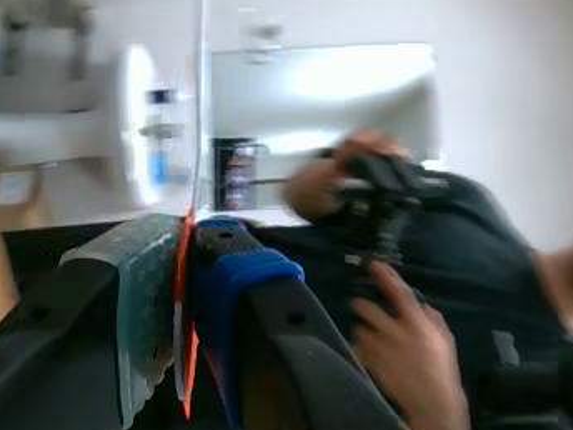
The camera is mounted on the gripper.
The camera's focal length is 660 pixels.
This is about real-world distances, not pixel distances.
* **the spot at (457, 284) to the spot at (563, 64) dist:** 1.76 metres
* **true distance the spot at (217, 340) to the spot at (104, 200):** 2.22 metres
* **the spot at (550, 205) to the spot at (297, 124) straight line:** 0.97 metres
